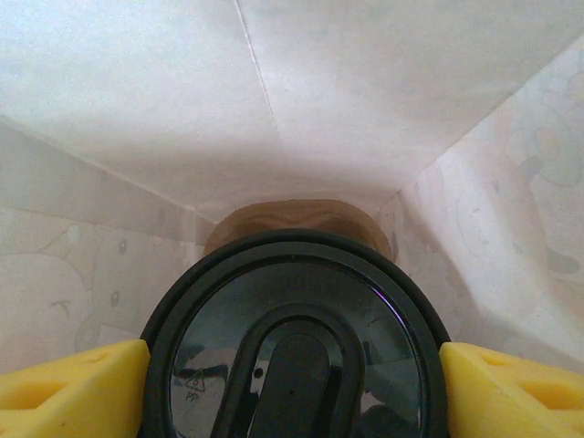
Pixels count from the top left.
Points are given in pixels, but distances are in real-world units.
How much is the distance from the point at column 431, row 325 to the point at column 441, row 356? 1.0 centimeters
What's the depth of the point at column 441, row 356 in this frame? 9.2 centimeters
Estimate the real-world distance between the point at column 203, row 333 and the point at column 228, row 413. 2.1 centimeters
Distance between the point at column 366, row 409 and the point at column 390, row 350 please 1.4 centimeters
